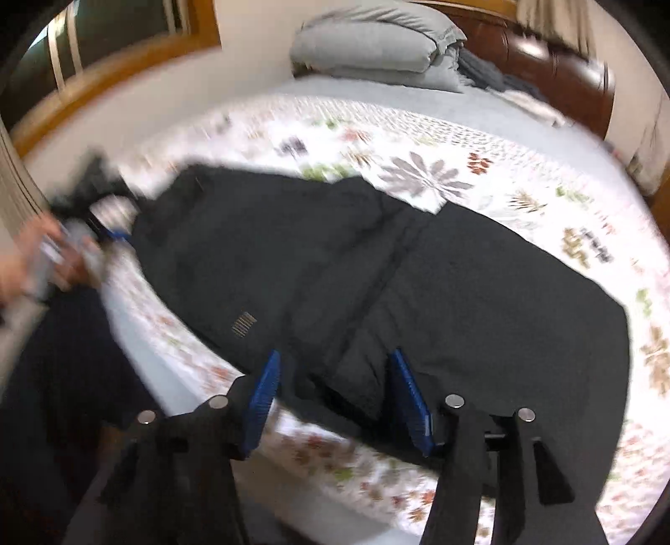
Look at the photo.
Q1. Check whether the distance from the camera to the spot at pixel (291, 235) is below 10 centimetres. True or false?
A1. false

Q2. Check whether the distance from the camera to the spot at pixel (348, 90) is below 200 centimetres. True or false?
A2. true

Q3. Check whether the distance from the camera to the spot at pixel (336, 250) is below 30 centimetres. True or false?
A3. true

